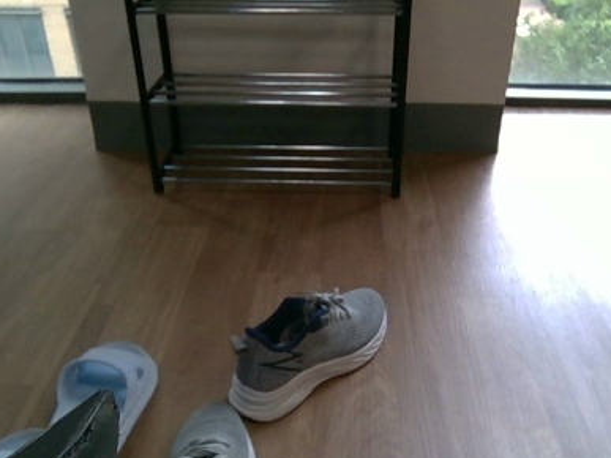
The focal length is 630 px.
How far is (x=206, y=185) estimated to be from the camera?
1.288 meters

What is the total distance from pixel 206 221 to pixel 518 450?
2.240 ft

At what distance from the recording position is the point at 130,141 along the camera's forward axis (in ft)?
4.805

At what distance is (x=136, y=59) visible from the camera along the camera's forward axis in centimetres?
128.3

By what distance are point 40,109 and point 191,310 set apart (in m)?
1.036

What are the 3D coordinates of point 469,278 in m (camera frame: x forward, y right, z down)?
(0.988, 0.261, 0.079)

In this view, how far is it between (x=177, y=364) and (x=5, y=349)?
241mm

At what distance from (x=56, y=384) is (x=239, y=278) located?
315 millimetres

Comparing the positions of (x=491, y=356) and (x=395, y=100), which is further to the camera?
(x=395, y=100)

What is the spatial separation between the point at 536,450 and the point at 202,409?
0.384 metres

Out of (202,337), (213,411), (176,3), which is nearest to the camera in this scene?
(213,411)

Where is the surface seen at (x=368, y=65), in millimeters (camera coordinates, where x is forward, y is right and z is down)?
(1349, 134, -343)

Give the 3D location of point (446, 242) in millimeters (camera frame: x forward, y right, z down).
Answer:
(1086, 244, 24)

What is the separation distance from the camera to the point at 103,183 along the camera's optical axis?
1300 millimetres

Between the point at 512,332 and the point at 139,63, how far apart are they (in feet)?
2.908

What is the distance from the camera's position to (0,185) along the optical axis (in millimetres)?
1302

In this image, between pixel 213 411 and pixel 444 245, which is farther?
pixel 444 245

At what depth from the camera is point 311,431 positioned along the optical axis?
2.359ft

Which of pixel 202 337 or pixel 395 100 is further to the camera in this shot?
pixel 395 100

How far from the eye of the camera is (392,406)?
0.752m

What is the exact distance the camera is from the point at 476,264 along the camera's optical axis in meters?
1.024

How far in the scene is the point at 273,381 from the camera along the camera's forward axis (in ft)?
2.407

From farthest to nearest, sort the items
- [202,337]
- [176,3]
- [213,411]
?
[176,3], [202,337], [213,411]
